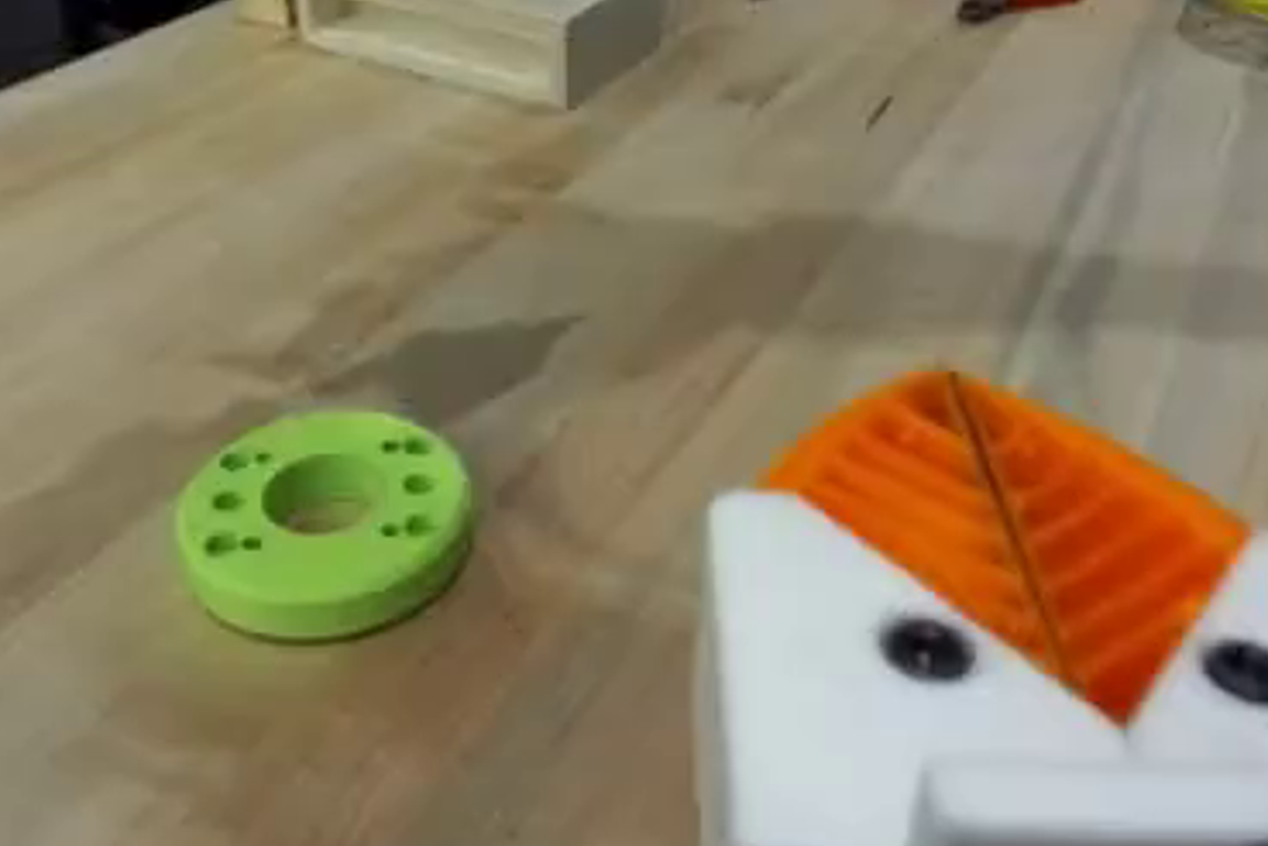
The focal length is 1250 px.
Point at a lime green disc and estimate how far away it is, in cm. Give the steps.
Position in the image: (328, 514)
Endpoints: (176, 526), (472, 526)
Span in pixels = 472 - 176 = 296 px
True span ≈ 8.7 cm
Distance = focal length · true span / span in pixels = 1250 · 8.7 / 296 = 36.7 cm
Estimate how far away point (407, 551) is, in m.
0.368
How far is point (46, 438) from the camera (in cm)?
43.7
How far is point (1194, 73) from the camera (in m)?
0.751
